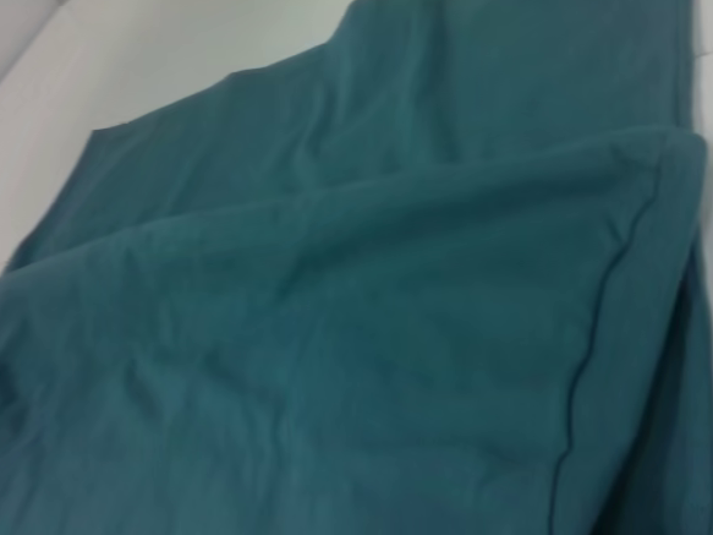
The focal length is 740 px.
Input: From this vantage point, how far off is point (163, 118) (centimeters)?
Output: 66 centimeters
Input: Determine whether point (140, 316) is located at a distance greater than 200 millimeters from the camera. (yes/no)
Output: yes
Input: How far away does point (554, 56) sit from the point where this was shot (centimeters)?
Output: 41 centimeters
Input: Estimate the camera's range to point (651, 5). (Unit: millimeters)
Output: 396 millimeters
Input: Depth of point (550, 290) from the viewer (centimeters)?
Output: 31 centimeters
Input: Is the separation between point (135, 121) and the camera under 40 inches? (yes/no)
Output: yes
